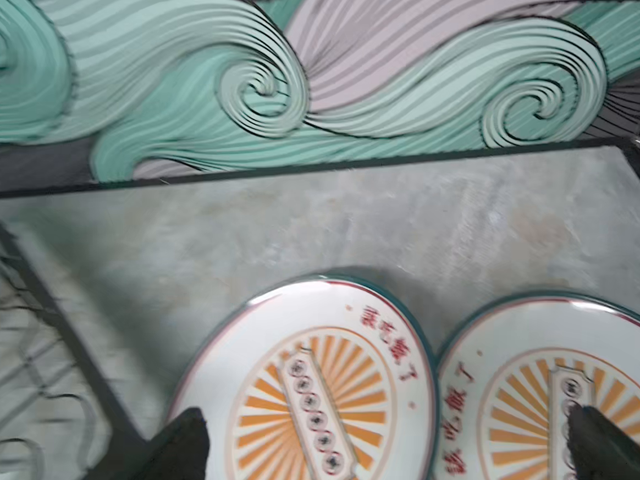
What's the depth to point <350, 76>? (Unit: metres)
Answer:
It's roughly 0.424 metres from the lens.
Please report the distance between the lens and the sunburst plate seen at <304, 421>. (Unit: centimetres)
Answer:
Estimated at 28.3 centimetres.
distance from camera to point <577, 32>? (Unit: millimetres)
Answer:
It's roughly 337 millimetres from the lens.
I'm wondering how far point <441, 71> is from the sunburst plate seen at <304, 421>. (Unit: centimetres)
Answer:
It comes to 35.6 centimetres.
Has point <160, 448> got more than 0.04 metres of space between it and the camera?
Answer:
yes
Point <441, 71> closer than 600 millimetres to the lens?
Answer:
yes
